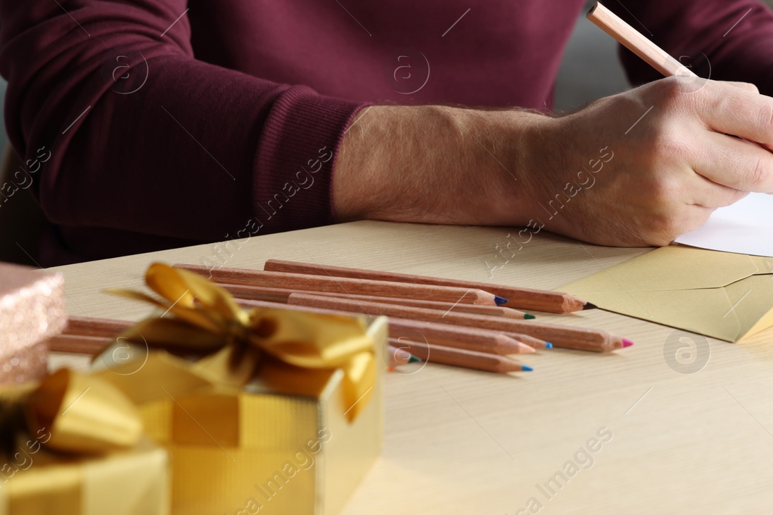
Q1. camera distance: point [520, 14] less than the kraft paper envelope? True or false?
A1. False.

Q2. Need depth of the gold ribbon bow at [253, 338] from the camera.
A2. 533 millimetres.

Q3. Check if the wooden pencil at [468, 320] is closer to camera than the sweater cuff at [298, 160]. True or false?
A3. True.

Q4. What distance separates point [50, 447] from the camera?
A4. 481 millimetres.

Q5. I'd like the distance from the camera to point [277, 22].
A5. 1086 millimetres.

